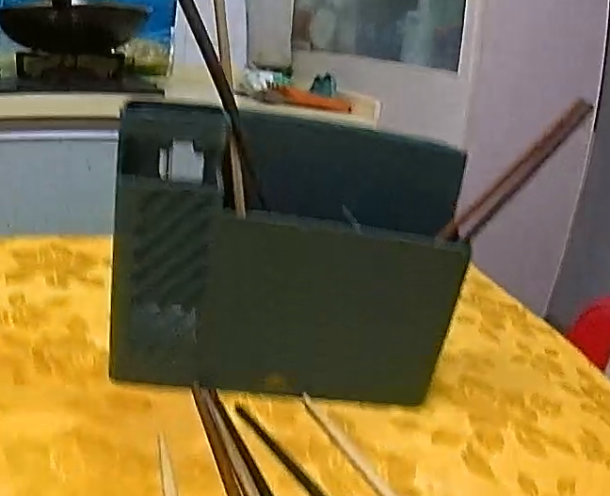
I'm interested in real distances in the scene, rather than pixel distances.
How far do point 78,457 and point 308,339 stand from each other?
5.85 inches

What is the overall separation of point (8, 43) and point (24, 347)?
1.242 m

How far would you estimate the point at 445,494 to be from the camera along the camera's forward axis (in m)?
0.299

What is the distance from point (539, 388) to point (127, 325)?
1.092ft

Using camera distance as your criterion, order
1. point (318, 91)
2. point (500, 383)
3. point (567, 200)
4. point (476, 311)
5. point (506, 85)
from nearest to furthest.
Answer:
point (500, 383), point (476, 311), point (506, 85), point (567, 200), point (318, 91)

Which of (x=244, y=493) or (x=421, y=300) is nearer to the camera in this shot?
(x=244, y=493)

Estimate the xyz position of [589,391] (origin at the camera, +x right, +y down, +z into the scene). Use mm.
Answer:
(262, 107, 465)

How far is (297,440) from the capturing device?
0.316m

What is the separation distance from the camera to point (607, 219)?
84.66 inches

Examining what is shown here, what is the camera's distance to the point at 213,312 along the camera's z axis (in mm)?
325

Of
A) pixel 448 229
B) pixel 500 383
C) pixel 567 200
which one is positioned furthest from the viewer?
pixel 567 200

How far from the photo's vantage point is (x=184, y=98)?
3.430 feet

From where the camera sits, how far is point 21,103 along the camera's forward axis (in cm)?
86.5

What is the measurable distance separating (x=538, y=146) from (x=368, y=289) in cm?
14.8

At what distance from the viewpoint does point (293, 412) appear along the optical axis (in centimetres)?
34.2

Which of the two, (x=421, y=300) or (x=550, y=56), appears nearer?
(x=421, y=300)

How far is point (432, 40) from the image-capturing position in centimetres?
96.1

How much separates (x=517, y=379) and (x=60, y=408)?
0.352 meters

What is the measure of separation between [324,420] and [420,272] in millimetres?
104

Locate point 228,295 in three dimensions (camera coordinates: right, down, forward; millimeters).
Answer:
(-43, 26, 323)

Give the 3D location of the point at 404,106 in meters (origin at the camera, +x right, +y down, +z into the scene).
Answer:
(0.189, -0.258, 1.033)

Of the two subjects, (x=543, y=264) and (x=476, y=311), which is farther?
(x=543, y=264)

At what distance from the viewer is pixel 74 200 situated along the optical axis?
0.953 metres
